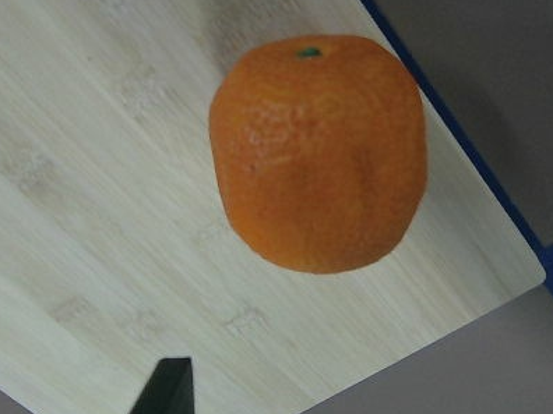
(1) For a two-finger grasp, how wide is the orange?
(A) 2.7 in
(B) 5.2 in
(C) 1.4 in
(D) 10.1 in
Solution: (A)
